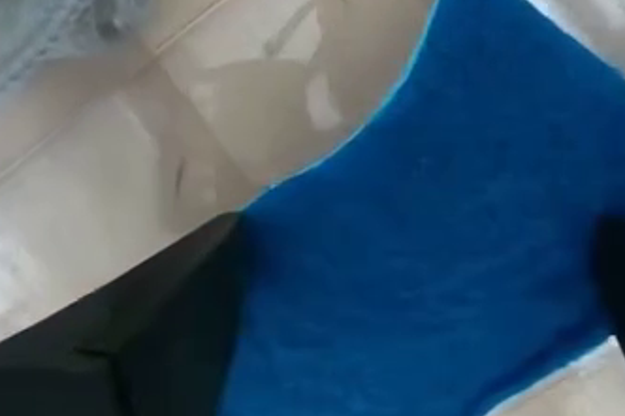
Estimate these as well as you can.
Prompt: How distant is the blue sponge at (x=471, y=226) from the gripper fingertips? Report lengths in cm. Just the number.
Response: 0.9

